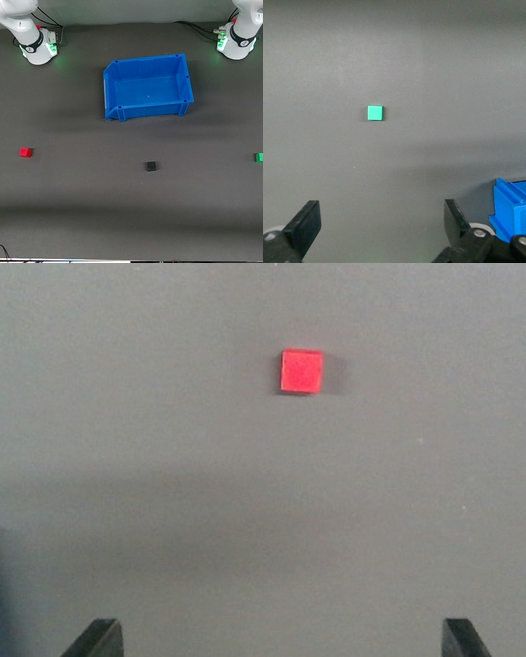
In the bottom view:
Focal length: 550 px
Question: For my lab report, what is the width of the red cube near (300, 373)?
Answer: 4.0 centimeters

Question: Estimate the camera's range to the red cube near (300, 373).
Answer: 51.8 centimeters

